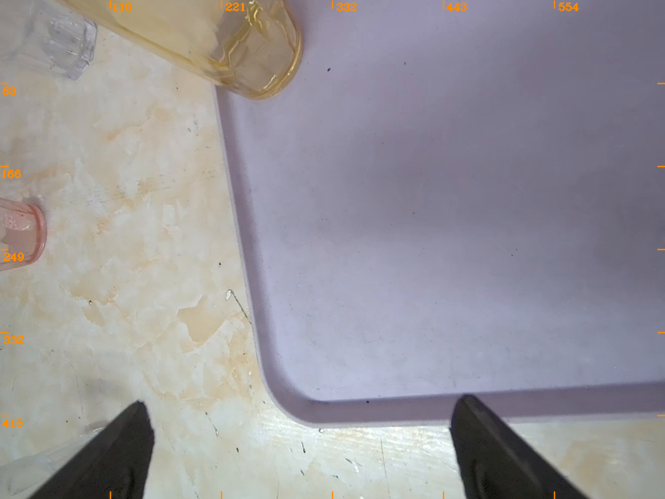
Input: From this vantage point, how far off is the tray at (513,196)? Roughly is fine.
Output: about 18 cm
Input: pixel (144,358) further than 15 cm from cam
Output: yep
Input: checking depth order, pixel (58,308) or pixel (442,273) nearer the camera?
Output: pixel (442,273)
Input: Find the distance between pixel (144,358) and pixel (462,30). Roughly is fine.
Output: about 30 cm
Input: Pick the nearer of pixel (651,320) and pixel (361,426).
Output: pixel (651,320)
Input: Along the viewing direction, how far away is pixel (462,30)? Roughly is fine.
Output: about 19 cm
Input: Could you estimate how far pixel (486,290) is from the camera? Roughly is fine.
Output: about 19 cm
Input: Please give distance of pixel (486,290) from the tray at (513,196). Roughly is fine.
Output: about 5 cm
